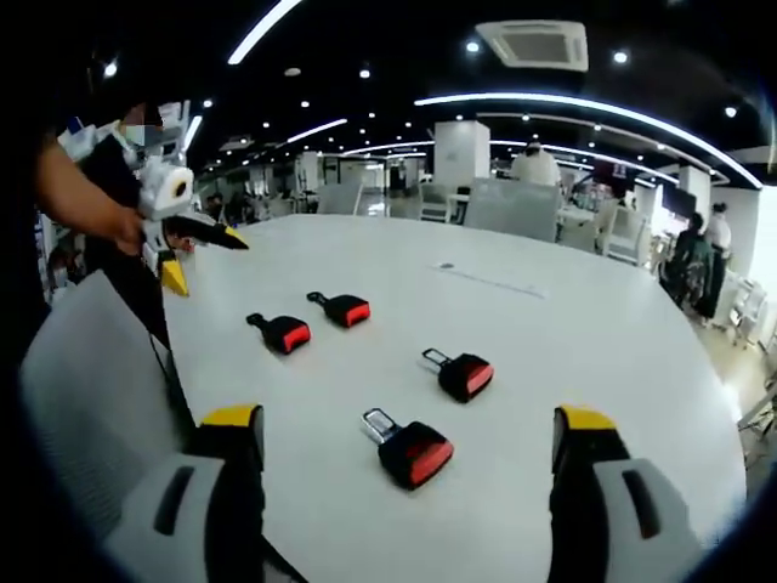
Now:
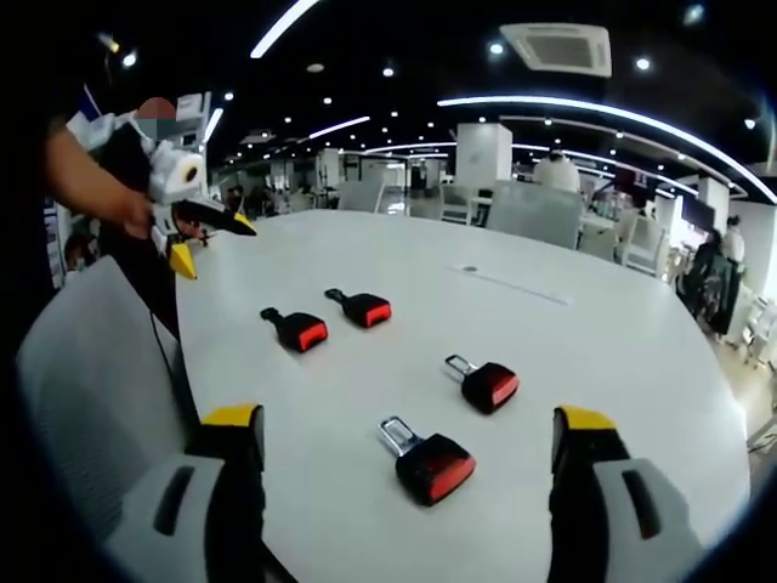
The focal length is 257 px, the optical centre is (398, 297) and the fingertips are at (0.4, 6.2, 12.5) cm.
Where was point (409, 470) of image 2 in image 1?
[393, 458]
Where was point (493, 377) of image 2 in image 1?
[468, 367]
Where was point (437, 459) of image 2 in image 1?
[417, 445]
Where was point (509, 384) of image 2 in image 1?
[483, 373]
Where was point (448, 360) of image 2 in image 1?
[425, 353]
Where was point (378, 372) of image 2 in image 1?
[359, 368]
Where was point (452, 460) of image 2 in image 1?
[430, 446]
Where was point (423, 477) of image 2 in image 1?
[402, 463]
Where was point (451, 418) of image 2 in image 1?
[428, 407]
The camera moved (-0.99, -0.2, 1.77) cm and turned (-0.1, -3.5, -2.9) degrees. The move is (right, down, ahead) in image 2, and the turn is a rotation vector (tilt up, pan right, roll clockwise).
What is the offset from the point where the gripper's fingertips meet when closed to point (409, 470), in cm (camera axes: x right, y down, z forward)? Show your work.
Same point in image 1: (393, 458)
Lens distortion: too large to triangulate
Depth by eye ≈ 15.5 cm
Right of the camera ≈ 0.8 cm
Down from the camera ≈ 12.5 cm
From the fingertips = (right, down, depth) − fingertips = (0.8, 12.5, 15.5) − (0.4, 6.2, 12.5) = (0.4, 6.3, 3.0) cm
Between the fingers? no
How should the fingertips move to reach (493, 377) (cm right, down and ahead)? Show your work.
Same point in image 1: (468, 367)
Lens distortion: too large to triangulate
Depth by eye ≈ 23.7 cm
Right of the camera ≈ 9.6 cm
Down from the camera ≈ 8.0 cm
From the fingertips = (right, down, depth) − fingertips = (9.6, 8.0, 23.7) − (0.4, 6.2, 12.5) = (9.2, 1.8, 11.2) cm
Between the fingers? no
